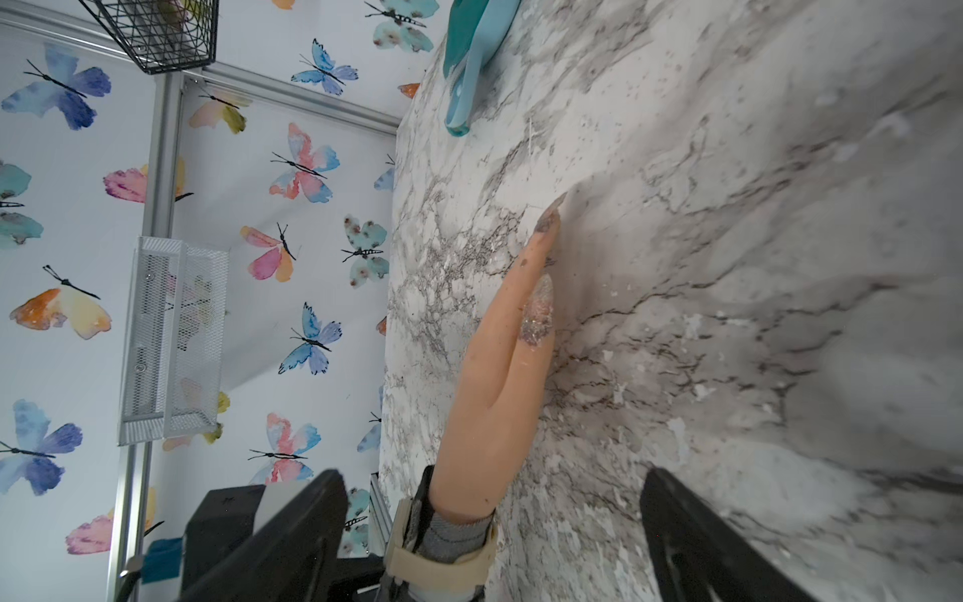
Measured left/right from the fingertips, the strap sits 13 millimeters left.
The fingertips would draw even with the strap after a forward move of 32 millimeters.
